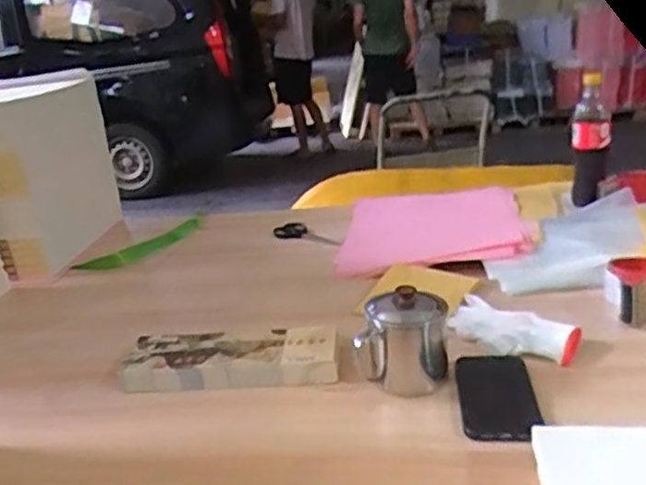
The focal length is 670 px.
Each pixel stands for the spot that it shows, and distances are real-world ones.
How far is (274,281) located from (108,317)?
27.1cm

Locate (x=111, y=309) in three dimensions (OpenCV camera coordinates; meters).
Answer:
(-0.339, 0.107, 1.053)

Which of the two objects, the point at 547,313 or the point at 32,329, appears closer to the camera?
the point at 547,313

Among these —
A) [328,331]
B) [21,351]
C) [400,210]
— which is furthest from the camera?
[400,210]

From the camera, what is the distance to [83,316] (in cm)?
104.1

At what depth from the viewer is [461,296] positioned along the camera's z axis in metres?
0.948

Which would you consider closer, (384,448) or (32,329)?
(384,448)

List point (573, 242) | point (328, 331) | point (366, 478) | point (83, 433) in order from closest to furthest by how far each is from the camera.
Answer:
1. point (366, 478)
2. point (83, 433)
3. point (328, 331)
4. point (573, 242)

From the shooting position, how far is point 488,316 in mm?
877

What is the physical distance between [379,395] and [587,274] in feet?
1.275

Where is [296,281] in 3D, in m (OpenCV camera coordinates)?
(-0.044, 0.064, 1.088)

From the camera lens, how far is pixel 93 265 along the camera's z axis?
125.2 centimetres

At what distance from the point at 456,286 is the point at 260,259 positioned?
373 millimetres

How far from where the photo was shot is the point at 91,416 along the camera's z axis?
764 millimetres

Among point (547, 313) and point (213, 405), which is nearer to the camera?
point (213, 405)

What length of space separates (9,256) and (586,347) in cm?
97.2

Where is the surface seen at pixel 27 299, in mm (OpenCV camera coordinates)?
(-511, 98, 1128)

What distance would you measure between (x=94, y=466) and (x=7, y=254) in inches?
25.93

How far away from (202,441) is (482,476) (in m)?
0.283

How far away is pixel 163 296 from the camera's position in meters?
1.059

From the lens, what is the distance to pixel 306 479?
622 mm

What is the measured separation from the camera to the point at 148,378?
0.797 m

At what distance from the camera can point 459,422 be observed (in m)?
0.692
